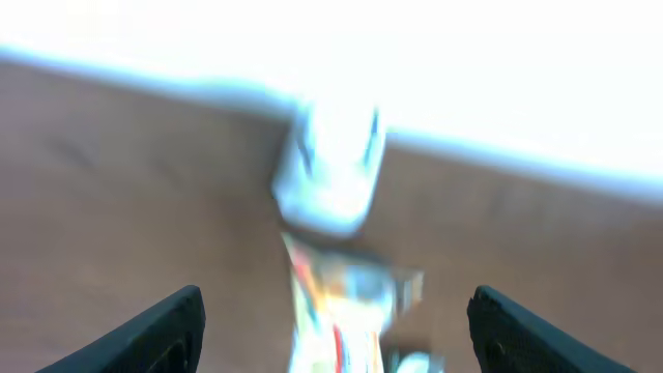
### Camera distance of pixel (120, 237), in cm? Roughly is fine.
Approx. 32 cm

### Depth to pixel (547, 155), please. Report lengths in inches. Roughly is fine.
Approx. 20 in

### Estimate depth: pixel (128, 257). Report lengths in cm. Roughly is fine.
Approx. 31 cm

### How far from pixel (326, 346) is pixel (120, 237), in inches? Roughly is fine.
Approx. 9 in

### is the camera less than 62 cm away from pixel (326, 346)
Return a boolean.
True

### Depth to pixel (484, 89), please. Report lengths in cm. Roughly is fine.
Approx. 39 cm

